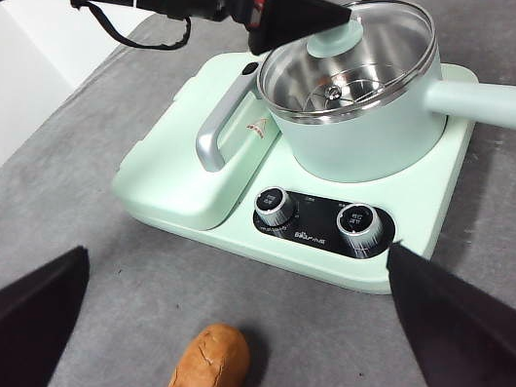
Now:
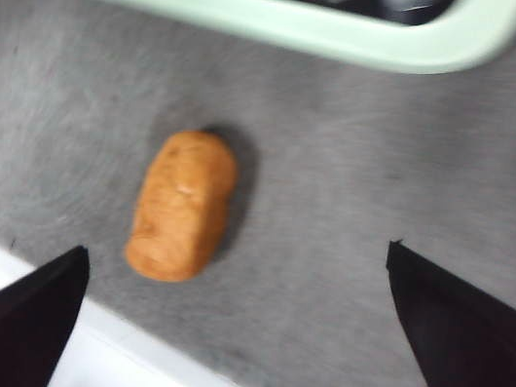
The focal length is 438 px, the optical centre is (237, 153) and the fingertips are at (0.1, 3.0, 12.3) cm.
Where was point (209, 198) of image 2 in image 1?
[225, 368]
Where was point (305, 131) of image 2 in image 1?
[302, 336]
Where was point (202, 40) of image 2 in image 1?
[244, 269]
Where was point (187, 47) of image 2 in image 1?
[233, 273]
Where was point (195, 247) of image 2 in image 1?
out of view
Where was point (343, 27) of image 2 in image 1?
[323, 258]
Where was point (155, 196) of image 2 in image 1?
[188, 361]
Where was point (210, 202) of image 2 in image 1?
[225, 372]
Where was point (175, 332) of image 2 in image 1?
out of view
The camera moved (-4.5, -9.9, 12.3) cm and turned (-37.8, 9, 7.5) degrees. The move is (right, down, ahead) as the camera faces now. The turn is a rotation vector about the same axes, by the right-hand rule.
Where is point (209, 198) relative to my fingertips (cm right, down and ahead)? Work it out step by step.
In image 1: (225, 368)
Lens distortion: small
Without the rotation = (225, 368) rotated by (37.8, -9, -7.5) degrees = (165, 68)
Shift in y = 68 - 198 = -130 px
Pixels from centre = 68 - 153 = -85 px
Depth = (focal length * move down - pixels from centre * move ahead) / shift = (438 * (-9.9) - (-85) * 12.3) / (-130) = (-4336.2 - (-1045.5)) / (-130) = -3290.7 / (-130) = 25.3 cm
Right of the camera = (x - centre x) * depth / focal length = (209 - 237) * 25.3 / 438 = -1.6 cm
Down from the camera = (y - centre y) * depth / focal length = (198 - 153) * 25.3 / 438 = 2.6 cm
From the fingertips = (right, down, depth) - fingertips = (-1.6, 2.6, 25.3) - (0.1, 3.0, 12.3) = (-1.7, -0.4, 13.0) cm
Between the fingers? no
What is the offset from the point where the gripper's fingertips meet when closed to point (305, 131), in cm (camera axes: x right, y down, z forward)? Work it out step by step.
In image 1: (302, 336)
Lens distortion: small
Without the rotation = (302, 336) rotated by (37.8, -9, -7.5) degrees = (232, 29)
Shift in y = 29 - 131 = -102 px
Pixels from centre = 29 - 153 = -124 px
Depth = (focal length * move down - pixels from centre * move ahead) / shift = (438 * (-9.9) - (-124) * 12.3) / (-102) = (-4336.2 - (-1525.2)) / (-102) = -2811 / (-102) = 27.6 cm
Right of the camera = (x - centre x) * depth / focal length = (305 - 237) * 27.6 / 438 = 4.3 cm
Down from the camera = (y - centre y) * depth / focal length = (131 - 153) * 27.6 / 438 = -1.4 cm
From the fingertips = (right, down, depth) - fingertips = (4.3, -1.4, 27.6) - (0.1, 3.0, 12.3) = (4.2, -4.4, 15.3) cm
Between the fingers? no
